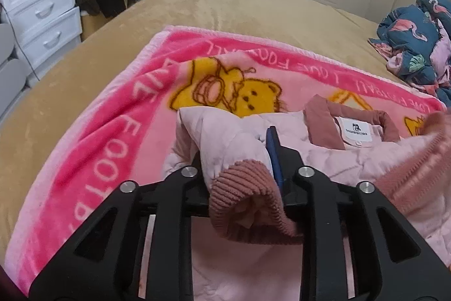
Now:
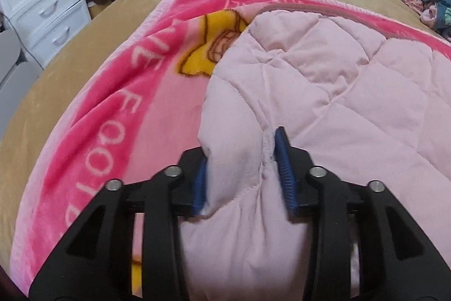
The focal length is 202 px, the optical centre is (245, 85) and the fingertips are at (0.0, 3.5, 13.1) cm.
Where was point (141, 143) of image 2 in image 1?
[141, 158]
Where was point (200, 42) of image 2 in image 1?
[187, 83]
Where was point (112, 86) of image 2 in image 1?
[116, 111]
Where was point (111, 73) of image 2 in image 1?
[116, 101]
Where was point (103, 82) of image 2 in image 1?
[109, 107]
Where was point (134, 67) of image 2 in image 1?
[134, 98]
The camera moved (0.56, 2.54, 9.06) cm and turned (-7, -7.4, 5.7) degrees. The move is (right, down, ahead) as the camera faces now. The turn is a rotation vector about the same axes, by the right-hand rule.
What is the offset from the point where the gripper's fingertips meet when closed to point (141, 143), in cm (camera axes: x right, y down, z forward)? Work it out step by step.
Match in image 1: (141, 158)
Lens distortion: too large to triangulate
Depth ≈ 19.7 cm
Right of the camera ≈ -11.5 cm
Down from the camera ≈ 6.5 cm
Offset = (right, down, depth) - fingertips = (-11.5, 6.5, 19.7) - (0.0, 3.5, 13.1) = (-11.5, 3.0, 6.6) cm
If I closed now, would that point be between the fingertips? no
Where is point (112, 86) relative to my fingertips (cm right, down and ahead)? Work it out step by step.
Match in image 1: (116, 111)
Lens distortion: large, but it mostly cancels out here
Without the rotation = (116, 111) rotated by (7, 7.4, -5.7) degrees = (153, 96)
Parallax in x = 153 - 112 = 41 px
Pixels from centre = 153 - 245 = -92 px
Depth = (focal length * move right - pixels from centre * move ahead) / parallax = (202 * 0.56 - (-92) * 9.06) / 41 = (113.12 - (-833.52)) / 41 = 946.64 / 41 = 23.1 cm
Right of the camera ≈ -18.0 cm
Down from the camera ≈ 0.2 cm
Offset = (right, down, depth) - fingertips = (-18.0, 0.2, 23.1) - (0.0, 3.5, 13.1) = (-18.0, -3.3, 10.0) cm
If I closed now, would that point be between the fingertips? no
